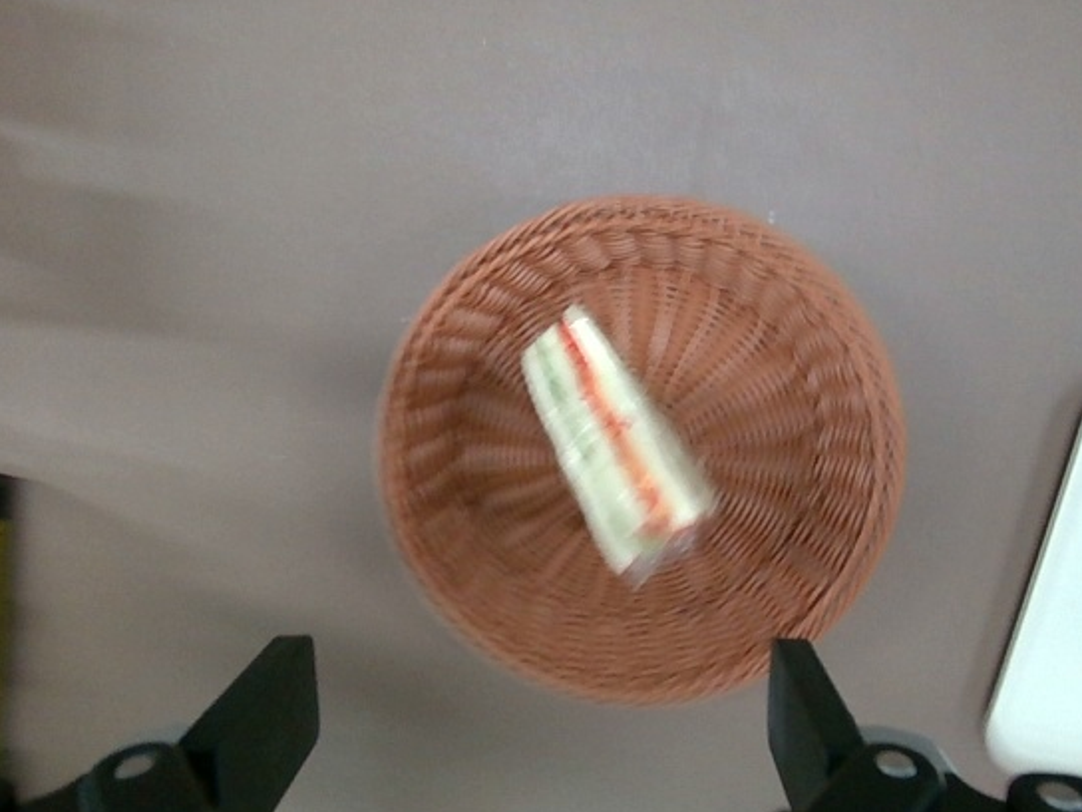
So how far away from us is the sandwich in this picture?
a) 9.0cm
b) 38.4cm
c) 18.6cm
b
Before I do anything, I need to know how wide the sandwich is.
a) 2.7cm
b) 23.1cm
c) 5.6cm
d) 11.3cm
c
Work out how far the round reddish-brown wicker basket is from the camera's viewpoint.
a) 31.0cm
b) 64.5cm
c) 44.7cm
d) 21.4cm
c
